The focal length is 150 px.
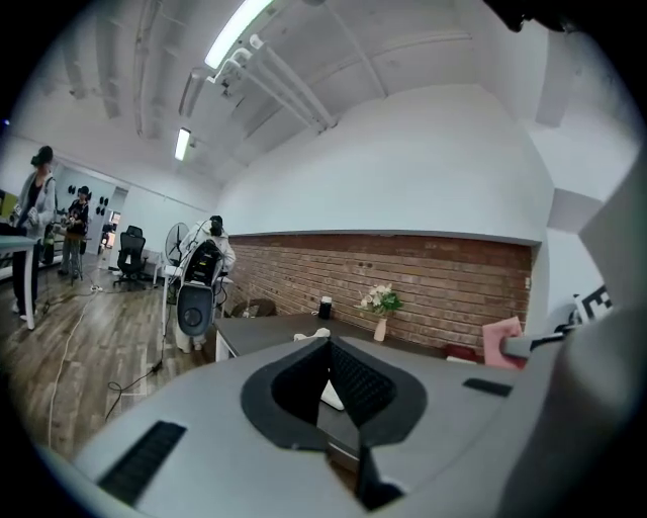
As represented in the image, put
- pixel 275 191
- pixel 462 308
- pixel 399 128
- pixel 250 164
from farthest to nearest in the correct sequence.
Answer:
pixel 250 164 → pixel 275 191 → pixel 399 128 → pixel 462 308

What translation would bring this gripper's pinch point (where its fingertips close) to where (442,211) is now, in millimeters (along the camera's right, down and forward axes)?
(662, -329, 614)

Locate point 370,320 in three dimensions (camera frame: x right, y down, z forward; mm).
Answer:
(313, 415, 983)

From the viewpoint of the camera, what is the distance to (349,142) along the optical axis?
1244 millimetres

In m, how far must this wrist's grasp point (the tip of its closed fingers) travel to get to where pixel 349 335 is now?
0.815

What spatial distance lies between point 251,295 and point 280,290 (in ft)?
2.107

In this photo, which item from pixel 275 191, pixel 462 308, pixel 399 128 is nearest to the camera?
pixel 462 308

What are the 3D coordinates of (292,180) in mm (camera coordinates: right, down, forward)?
(-378, -931, 1643)

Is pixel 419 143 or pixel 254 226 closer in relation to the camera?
pixel 419 143

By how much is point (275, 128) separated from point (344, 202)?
6.552ft

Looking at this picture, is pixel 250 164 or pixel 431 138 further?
pixel 250 164

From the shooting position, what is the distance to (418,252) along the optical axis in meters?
0.893

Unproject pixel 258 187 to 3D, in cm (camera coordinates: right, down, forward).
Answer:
(-106.9, -116.2, 219.2)

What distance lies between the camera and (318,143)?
1.521 meters

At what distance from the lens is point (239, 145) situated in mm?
2288

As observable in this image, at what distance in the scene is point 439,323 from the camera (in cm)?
73.5

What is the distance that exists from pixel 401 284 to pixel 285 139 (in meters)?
2.703

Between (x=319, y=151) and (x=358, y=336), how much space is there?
1.787 m

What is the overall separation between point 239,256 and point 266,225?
1026 mm

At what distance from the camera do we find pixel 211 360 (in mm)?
1152

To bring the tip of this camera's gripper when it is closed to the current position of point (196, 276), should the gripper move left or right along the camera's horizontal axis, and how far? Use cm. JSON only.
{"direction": "left", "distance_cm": 116.8}

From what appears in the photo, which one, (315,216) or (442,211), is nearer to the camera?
(442,211)

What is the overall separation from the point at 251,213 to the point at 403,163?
81.30 inches

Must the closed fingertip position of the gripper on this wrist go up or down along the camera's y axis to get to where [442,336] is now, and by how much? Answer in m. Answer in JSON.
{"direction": "down", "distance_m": 0.394}

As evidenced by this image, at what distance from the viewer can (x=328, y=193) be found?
49.70 inches

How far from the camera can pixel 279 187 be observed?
1.786m

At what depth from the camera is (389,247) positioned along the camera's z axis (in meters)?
1.011
